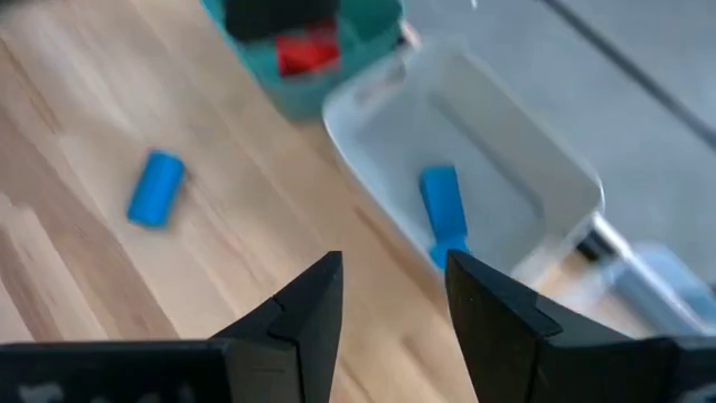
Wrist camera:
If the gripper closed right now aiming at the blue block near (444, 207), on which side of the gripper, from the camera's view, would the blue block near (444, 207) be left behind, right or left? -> right
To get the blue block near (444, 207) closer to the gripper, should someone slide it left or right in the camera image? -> left
